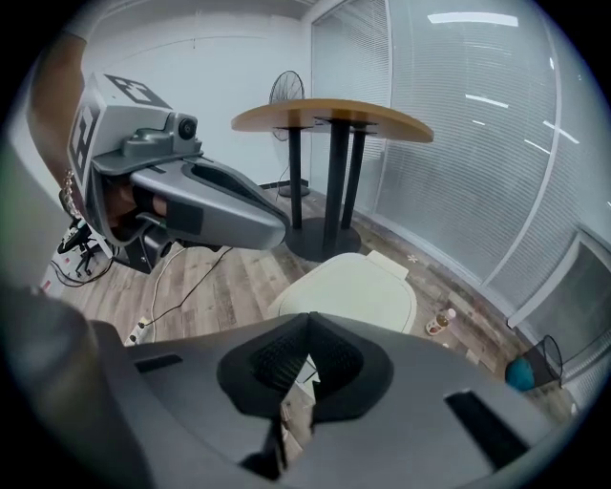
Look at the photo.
Where in the image can you see a wood floor?
x=205, y=287
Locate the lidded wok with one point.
I'd need a view that shows the lidded wok, and this one doesn't.
